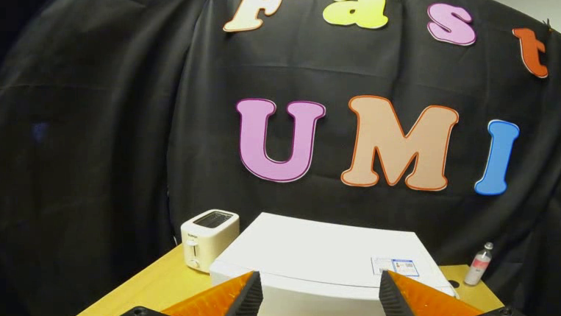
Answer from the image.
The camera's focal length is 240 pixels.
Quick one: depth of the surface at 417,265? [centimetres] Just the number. 31.9
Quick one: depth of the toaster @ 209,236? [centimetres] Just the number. 60.8
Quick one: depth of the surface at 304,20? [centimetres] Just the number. 72.5
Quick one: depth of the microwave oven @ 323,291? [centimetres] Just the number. 27.5
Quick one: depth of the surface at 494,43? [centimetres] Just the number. 47.9
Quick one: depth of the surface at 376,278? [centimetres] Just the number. 29.6
